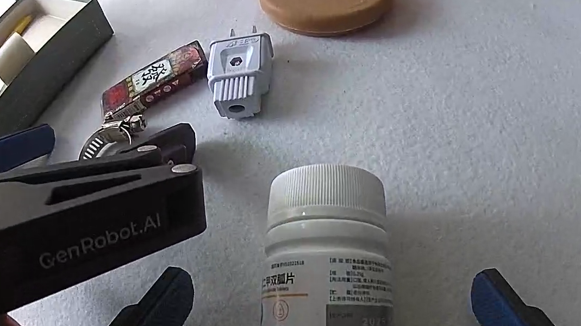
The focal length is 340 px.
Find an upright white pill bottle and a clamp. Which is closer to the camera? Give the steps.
Upright white pill bottle: at (326, 292), depth ≈ 8.0 cm
Clamp: at (110, 137), depth ≈ 14.6 cm
Depths: 8.0 < 14.6
Closer to the camera: upright white pill bottle
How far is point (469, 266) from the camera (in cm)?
11.9
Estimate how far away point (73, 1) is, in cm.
18.2
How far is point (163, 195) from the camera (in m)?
0.078
